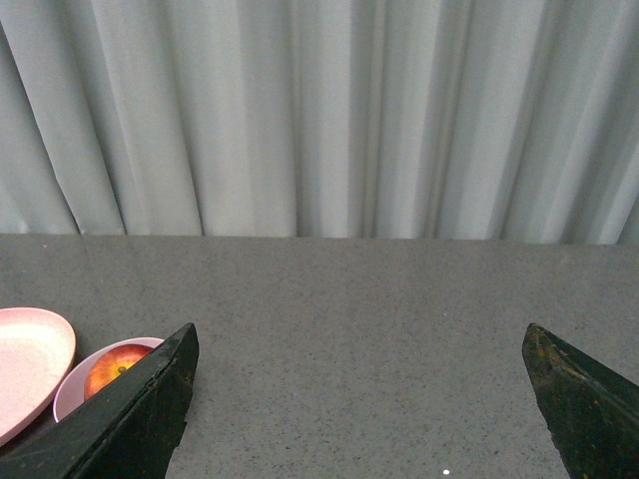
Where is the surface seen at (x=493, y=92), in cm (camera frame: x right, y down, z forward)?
(26.9, -23.5, 61.1)

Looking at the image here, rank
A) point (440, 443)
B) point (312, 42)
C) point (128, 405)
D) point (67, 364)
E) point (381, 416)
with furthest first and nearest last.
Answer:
point (312, 42), point (67, 364), point (381, 416), point (440, 443), point (128, 405)

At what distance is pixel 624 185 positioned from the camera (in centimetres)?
65.2

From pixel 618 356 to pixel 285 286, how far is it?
43.5 cm

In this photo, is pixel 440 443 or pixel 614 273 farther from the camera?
pixel 614 273

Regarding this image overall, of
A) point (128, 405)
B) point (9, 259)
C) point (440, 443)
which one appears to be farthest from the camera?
point (9, 259)

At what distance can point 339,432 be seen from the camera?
15.31 inches

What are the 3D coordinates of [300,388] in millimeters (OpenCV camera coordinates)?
(-22, 158, 435)

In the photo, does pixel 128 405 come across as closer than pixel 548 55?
Yes

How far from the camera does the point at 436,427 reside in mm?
393

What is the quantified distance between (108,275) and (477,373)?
1.806 ft

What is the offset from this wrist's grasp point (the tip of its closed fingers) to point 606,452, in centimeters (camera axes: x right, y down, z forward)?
(4.6, 1.7, -2.6)

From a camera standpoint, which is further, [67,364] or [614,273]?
[614,273]

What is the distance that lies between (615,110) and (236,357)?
679 millimetres

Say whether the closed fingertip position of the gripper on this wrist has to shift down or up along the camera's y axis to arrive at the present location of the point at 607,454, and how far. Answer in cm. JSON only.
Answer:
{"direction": "down", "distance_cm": 1.7}

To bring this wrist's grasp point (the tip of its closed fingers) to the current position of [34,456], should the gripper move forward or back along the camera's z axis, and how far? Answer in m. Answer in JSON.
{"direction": "back", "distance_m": 0.041}

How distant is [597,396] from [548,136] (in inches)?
27.25

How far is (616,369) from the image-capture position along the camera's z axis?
0.46 metres

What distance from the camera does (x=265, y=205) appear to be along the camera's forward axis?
0.69 m

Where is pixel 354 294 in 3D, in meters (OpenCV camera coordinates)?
(0.051, 0.073, 0.578)

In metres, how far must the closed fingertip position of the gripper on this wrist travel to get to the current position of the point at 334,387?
0.36

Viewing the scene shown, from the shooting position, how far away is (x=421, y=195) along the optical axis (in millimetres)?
695

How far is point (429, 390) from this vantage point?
431mm

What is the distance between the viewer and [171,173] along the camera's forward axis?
2.159 feet

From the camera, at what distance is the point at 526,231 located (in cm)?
73.8

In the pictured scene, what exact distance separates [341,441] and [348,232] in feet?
1.33

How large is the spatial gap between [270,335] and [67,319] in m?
0.28
